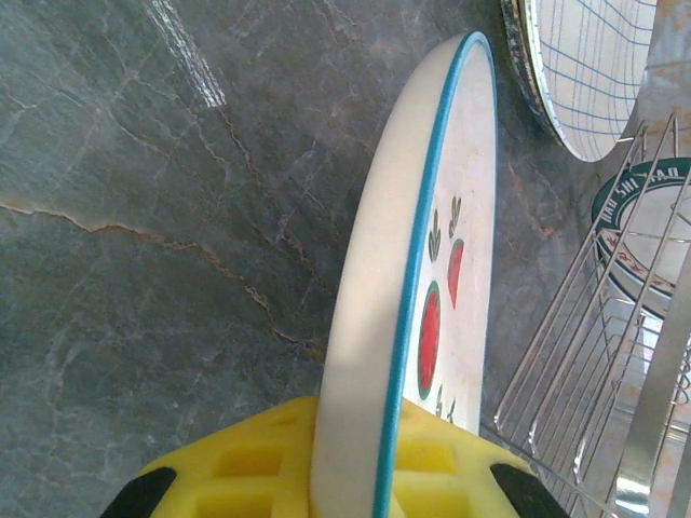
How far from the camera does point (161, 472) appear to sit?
0.203 ft

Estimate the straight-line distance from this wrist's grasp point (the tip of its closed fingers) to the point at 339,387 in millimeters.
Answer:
39

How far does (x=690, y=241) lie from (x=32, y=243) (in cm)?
42.4

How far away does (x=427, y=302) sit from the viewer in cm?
14.0

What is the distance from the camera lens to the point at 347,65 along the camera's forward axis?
0.604 feet

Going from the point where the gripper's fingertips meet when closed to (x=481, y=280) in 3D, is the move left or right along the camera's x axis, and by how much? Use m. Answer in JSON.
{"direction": "right", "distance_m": 0.071}

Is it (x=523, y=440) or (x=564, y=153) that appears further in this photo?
(x=523, y=440)

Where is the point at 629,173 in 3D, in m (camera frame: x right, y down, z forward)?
(0.281, -0.084, 0.407)

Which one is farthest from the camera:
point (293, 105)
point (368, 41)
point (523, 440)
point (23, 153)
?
point (523, 440)

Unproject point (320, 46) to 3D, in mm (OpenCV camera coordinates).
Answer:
(-8, -87, 173)

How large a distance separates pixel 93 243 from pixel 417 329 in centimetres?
10.1

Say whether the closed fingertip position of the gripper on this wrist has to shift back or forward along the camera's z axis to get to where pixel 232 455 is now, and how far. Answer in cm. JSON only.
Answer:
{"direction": "back", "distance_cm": 2.6}

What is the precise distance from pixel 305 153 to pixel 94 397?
116 millimetres

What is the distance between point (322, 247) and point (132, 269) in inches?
3.15

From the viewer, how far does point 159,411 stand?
0.148 metres

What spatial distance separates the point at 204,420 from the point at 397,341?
0.129 metres

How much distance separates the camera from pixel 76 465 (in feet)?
0.433

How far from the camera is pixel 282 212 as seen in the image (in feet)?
0.565

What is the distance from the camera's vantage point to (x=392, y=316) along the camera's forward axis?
59 millimetres

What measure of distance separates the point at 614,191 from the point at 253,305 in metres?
0.383

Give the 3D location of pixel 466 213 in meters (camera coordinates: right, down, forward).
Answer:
(0.056, -0.021, 0.186)

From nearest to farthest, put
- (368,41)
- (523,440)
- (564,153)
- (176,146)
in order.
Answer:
(176,146)
(368,41)
(564,153)
(523,440)

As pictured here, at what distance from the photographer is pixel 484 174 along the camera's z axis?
186 millimetres

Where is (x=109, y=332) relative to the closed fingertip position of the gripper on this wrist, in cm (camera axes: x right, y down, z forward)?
(-7.4, -1.2, 4.0)

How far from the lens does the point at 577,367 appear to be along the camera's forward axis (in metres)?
0.478

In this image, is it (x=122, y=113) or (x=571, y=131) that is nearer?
(x=122, y=113)

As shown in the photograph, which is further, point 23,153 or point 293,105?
point 293,105
